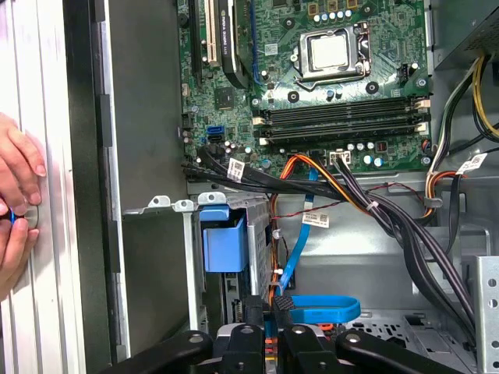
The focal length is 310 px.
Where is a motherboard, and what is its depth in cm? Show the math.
Position in the image: (323, 79)
Opposite edges: (182, 87), (430, 87)
Span in the image = 430 − 182 = 248 px
Physical span ≈ 24.7 cm
Distance = focal length × physical span / span in the image = 310 × 24.7 / 248 = 30.9 cm
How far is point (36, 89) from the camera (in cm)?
40.1
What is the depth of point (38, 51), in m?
0.400
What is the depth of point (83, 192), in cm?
18.4
